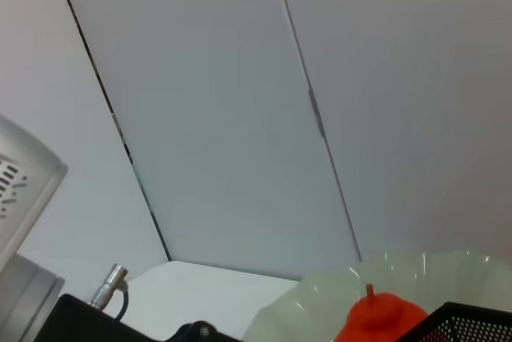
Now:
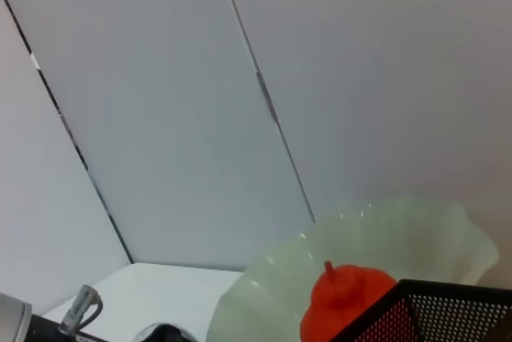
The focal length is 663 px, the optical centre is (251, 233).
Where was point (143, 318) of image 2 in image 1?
[180, 316]
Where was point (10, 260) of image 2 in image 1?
[56, 250]
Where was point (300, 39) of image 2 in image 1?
[357, 59]
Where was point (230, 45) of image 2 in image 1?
[286, 60]
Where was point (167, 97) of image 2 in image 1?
[220, 104]
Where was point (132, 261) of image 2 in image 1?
[170, 258]
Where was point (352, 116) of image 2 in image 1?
[402, 136]
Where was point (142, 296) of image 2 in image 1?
[180, 294]
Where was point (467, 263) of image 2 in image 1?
[507, 288]
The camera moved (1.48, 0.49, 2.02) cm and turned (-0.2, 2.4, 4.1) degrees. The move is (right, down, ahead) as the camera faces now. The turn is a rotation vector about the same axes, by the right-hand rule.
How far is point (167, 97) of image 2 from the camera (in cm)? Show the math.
In image 1: (220, 104)
Lens distortion: small
With the camera's turn undone = (220, 104) rotated by (0.2, -2.4, -4.1) degrees = (183, 105)
Disparity in x = 183 − 167 = 16 px
Pixels from centre = 183 − 251 = -68 px
Depth = (focal length × move right − pixels from centre × move ahead) ÷ disparity = (663 × 1.48 − (-68) × 2.02) ÷ 16 = (981.24 − (-137.36)) ÷ 16 = 1118.6 ÷ 16 = 69.9 cm
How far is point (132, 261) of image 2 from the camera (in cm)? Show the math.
In image 1: (170, 258)
Lens distortion: small
With the camera's turn undone = (170, 258) rotated by (0.2, -2.4, -4.1) degrees = (144, 263)
Disparity in x = 144 − 132 = 12 px
Pixels from centre = 144 − 251 = -107 px
Depth = (focal length × move right − pixels from centre × move ahead) ÷ disparity = (663 × 1.48 − (-107) × 2.02) ÷ 12 = (981.24 − (-216.14)) ÷ 12 = 1197.38 ÷ 12 = 99.8 cm
